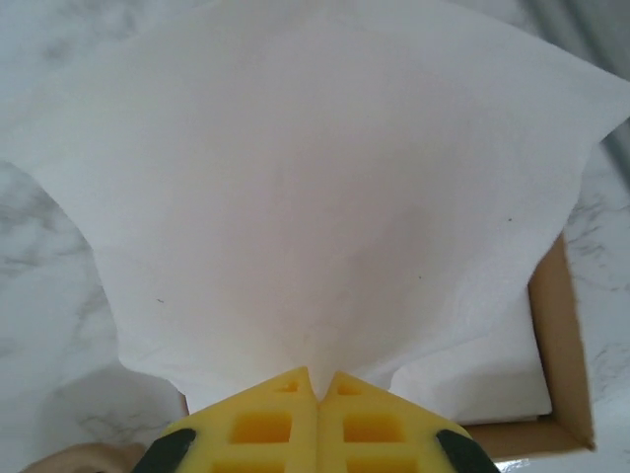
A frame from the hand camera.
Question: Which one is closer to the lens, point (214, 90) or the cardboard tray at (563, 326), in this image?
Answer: Point (214, 90)

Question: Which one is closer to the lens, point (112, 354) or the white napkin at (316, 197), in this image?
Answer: The white napkin at (316, 197)

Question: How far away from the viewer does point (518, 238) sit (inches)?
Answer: 3.6 inches

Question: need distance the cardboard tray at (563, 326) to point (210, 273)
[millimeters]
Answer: 198 millimeters

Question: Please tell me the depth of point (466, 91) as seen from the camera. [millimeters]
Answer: 98 millimeters

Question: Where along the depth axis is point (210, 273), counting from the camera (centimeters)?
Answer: 9.1 centimeters

